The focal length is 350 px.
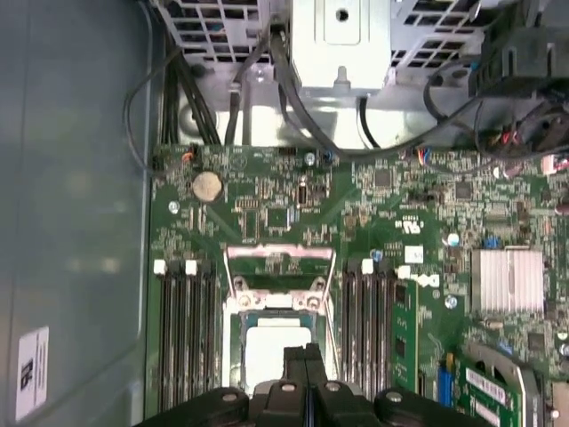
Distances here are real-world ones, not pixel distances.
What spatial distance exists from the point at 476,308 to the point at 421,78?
0.173 m

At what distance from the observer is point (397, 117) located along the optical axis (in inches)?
10.45

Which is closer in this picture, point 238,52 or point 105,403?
point 105,403

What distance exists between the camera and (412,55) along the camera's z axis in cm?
24.2

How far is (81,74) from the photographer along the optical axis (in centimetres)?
15.6

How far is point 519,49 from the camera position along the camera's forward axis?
0.178m

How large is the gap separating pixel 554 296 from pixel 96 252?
0.975 feet

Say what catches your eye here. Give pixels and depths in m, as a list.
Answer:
- cpu cover [280, 251]: 0.244 m

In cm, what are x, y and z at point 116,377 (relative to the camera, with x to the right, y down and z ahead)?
(-9.6, 9.3, 20.3)

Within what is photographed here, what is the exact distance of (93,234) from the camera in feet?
0.569

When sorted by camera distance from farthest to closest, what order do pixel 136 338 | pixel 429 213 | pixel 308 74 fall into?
pixel 429 213 → pixel 136 338 → pixel 308 74

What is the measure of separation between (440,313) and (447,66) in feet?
0.567

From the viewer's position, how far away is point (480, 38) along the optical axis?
21.7cm

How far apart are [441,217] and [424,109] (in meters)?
0.084

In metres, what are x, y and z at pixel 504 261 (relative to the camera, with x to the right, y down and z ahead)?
(0.152, 0.031, 0.240)

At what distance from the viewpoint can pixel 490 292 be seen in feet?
0.780

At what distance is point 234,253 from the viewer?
242 millimetres

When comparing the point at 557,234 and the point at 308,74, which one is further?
the point at 557,234
